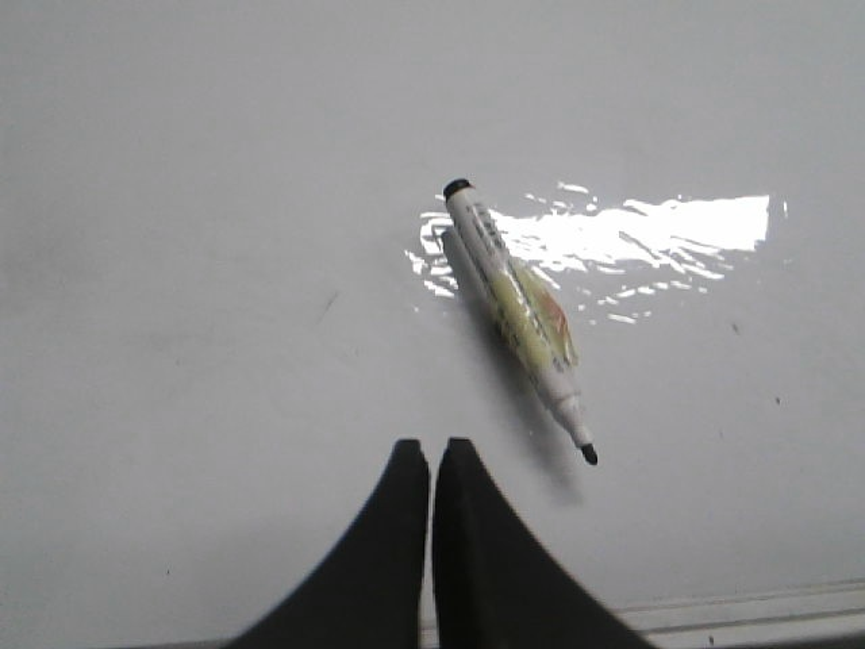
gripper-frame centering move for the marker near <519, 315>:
right by 3.8 centimetres and down by 3.0 centimetres
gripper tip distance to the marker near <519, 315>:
16.0 centimetres
